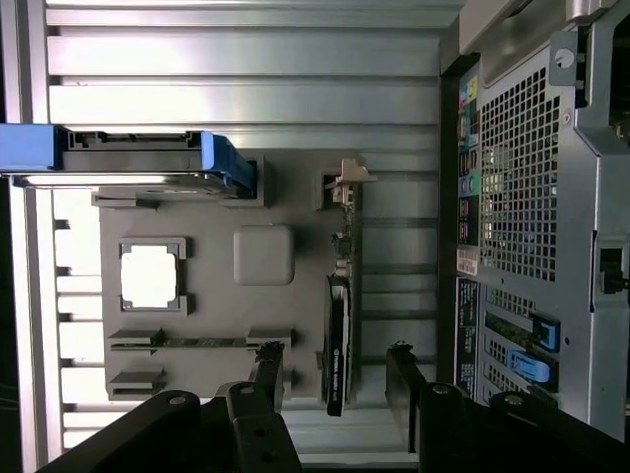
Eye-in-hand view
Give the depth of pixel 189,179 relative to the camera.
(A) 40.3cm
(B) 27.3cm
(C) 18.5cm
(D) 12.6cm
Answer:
C
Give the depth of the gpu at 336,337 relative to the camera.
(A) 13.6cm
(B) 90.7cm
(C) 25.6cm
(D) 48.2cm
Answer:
C
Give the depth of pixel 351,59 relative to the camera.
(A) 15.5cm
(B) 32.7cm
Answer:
B
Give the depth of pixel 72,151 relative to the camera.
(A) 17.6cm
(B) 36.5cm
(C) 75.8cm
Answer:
A
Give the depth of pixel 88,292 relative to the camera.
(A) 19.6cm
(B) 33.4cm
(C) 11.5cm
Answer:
B
